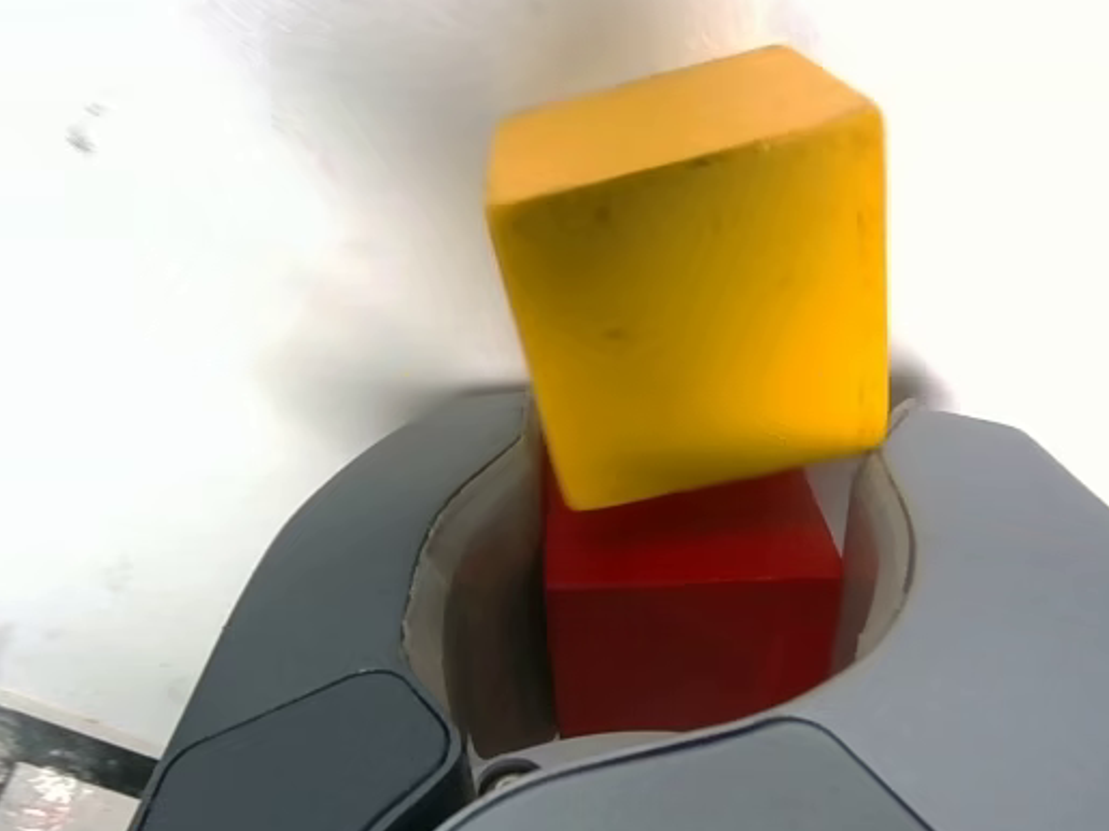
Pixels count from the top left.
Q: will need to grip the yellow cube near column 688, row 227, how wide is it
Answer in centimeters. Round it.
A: 4
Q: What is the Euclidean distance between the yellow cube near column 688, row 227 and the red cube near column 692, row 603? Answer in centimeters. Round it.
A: 5
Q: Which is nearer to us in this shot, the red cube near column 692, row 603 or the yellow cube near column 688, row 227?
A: yellow cube
